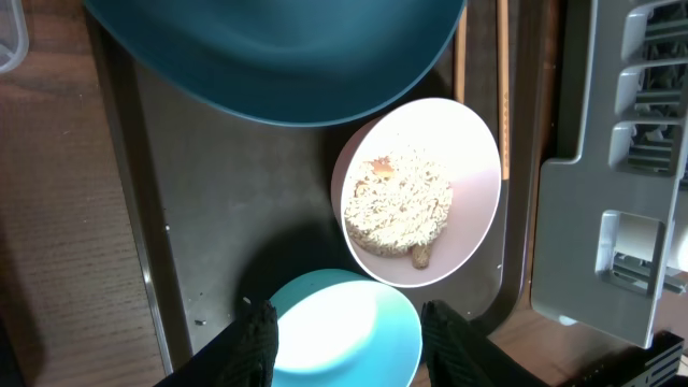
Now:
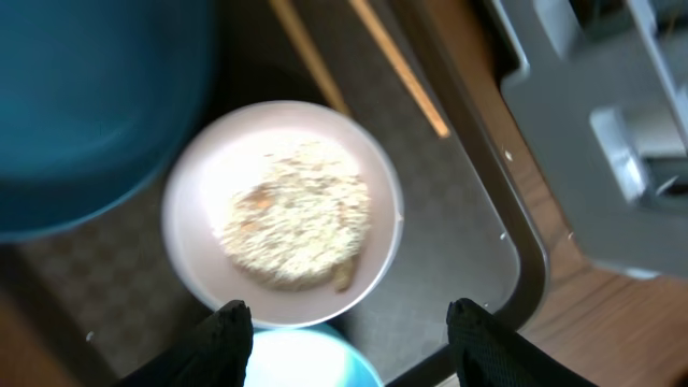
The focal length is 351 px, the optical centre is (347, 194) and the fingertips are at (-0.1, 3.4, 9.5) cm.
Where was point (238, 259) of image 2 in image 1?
[344, 210]
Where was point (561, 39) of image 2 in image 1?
[615, 156]
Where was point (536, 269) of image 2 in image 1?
[510, 297]
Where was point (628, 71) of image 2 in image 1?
[650, 198]
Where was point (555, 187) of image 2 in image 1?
[539, 245]
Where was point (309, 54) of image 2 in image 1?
[460, 72]
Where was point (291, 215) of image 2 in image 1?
[402, 192]
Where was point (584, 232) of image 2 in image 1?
[541, 283]
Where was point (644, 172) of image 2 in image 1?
[612, 260]
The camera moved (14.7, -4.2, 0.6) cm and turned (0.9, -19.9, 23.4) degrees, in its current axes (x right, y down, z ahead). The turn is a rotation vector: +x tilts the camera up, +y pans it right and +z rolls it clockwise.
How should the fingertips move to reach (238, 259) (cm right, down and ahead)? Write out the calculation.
In image 1: (344, 210)
Lens distortion: small
Without the rotation = (344, 210) rotated by (-0.9, 19.9, -23.4) degrees = (476, 191)
Shift in x = 476 − 238 = 238 px
Pixels from centre = 476 − 347 = 129 px
Depth = (focal length × move right − pixels from centre × move ahead) ÷ shift = (351 × 14.7 − 129 × 0.6) ÷ 238 = (5159.7 − 77.4) ÷ 238 = 5082.3 ÷ 238 = 21.4 cm
Right of the camera = (x − centre x) × depth ÷ focal length = (238 − 347) × 21.4 ÷ 351 = -6.6 cm
Down from the camera = (y − centre y) × depth ÷ focal length = (259 − 194) × 21.4 ÷ 351 = 4.0 cm
From the fingertips = (right, down, depth) − fingertips = (-6.6, 4.0, 21.4) − (-0.1, 3.4, 9.5) = (-6.5, 0.6, 11.9) cm
Between the fingers? no
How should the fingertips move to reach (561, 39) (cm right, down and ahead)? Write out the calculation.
In image 1: (615, 156)
Lens distortion: small
Without the rotation = (615, 156) rotated by (-0.9, 19.9, -23.4) degrees = (823, -33)
Shift in x = 823 − 561 = 262 px
Pixels from centre = 823 − 347 = 476 px
Depth = (focal length × move right − pixels from centre × move ahead) ÷ shift = (351 × 14.7 − 476 × 0.6) ÷ 262 = (5159.7 − 285.6) ÷ 262 = 4874.1 ÷ 262 = 18.6 cm
Right of the camera ≈ 11.5 cm
Down from the camera ≈ -8.3 cm
From the fingertips = (right, down, depth) − fingertips = (11.5, -8.3, 18.6) − (-0.1, 3.4, 9.5) = (11.6, -11.7, 9.1) cm
Between the fingers? no
